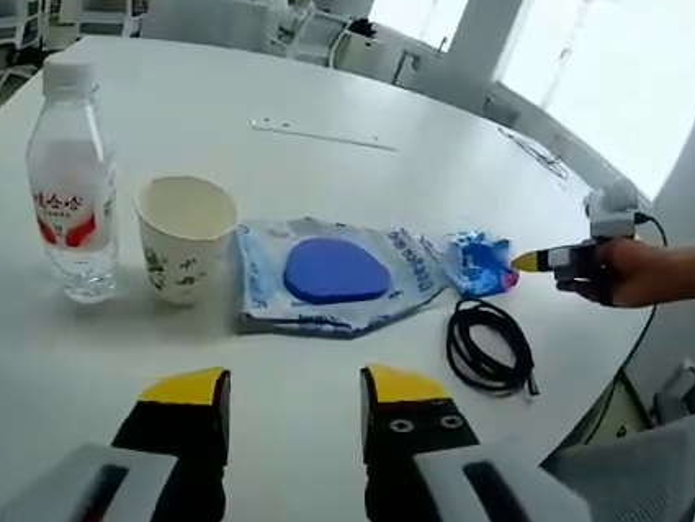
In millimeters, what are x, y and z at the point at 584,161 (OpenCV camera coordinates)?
(1777, -648, 2025)

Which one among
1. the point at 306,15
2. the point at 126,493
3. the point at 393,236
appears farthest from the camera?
the point at 306,15

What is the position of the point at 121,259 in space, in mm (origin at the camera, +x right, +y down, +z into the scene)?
(-185, 3, 242)

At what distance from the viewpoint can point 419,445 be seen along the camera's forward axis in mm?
75

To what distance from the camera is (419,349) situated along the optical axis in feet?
1.001

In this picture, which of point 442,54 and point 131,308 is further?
point 442,54

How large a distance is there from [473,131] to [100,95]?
1131mm

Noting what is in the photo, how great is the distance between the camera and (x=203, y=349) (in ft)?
0.735

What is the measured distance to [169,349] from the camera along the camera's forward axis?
0.212 metres

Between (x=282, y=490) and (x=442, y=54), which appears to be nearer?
(x=282, y=490)

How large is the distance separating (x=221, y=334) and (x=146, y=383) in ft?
0.227

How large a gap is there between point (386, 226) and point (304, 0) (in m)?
3.821

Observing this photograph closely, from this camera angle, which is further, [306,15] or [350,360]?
[306,15]

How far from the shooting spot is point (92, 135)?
0.136 m

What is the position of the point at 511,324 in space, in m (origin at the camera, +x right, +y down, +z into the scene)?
(0.187, 0.076, 0.359)

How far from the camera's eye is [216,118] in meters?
0.485

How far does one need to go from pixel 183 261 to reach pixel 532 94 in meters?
3.020

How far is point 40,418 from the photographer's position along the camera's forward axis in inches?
5.16

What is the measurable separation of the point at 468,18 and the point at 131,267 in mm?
3533

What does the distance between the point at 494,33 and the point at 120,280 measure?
330.6 centimetres

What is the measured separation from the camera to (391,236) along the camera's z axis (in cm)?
39.4

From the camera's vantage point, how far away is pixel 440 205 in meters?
0.541

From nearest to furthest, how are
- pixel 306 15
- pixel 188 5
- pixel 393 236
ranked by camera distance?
1. pixel 393 236
2. pixel 188 5
3. pixel 306 15
